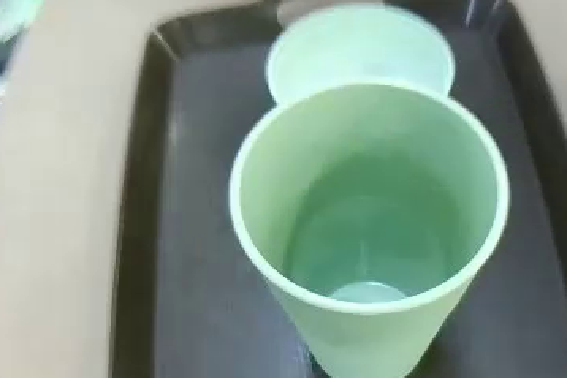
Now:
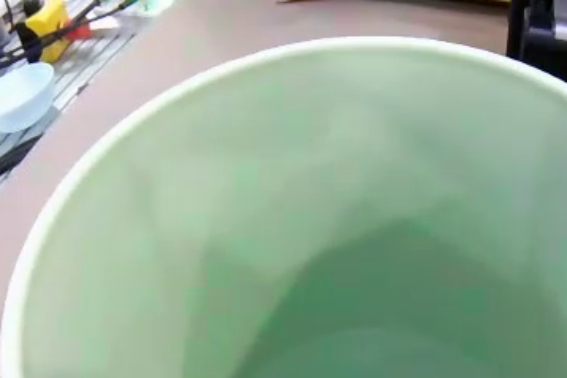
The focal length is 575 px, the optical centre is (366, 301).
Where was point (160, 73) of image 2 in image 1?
[74, 32]
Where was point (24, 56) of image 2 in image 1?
out of view
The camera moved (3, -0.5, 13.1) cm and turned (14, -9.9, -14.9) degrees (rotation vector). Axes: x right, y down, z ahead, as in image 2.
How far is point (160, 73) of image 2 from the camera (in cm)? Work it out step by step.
Match in image 1: (74, 32)
Lens distortion: too large to triangulate
Estimated depth ~ 39.5 cm
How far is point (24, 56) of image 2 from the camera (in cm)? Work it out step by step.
Match in image 1: out of view, so can't triangulate
Estimated depth ~ 68.0 cm
